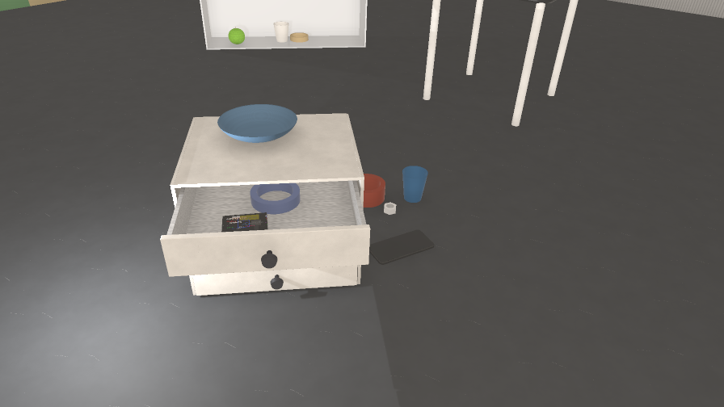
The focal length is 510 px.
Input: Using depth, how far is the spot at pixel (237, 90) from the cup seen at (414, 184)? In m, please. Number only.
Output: 1.04
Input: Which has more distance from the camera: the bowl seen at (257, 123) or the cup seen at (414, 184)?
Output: cup
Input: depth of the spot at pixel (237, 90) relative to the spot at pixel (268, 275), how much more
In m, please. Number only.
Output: 1.00
